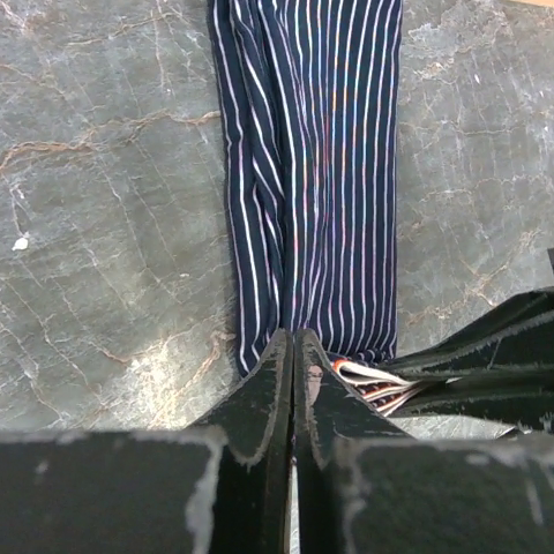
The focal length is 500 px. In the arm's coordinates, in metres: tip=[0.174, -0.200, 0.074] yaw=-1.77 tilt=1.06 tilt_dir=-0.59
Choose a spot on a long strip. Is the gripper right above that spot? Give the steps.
Long strip: pixel (317, 173)
Spot straight below the gripper: (205, 331)
Error right in the image ≈ 0.053 m
Error up in the image ≈ 0.072 m
Image right, in the arm's axes = (cos(yaw), sin(yaw)) = (cos(-1.77), sin(-1.77)) = (-0.198, -0.980)
Image up, in the arm's axes = (-sin(yaw), cos(yaw)) = (0.980, -0.198)
Move = error right × image right + error up × image up = 0.053 × (-0.198, -0.980) + 0.072 × (0.980, -0.198) = (0.060, -0.066) m
New position = tip + move = (0.174, -0.200) + (0.060, -0.066) = (0.234, -0.266) m
Distance to move = √(0.060² + (-0.066)²) = 0.089 m
Lined up (within 0.02 m)? 0.089 ≥ 0.02, so no
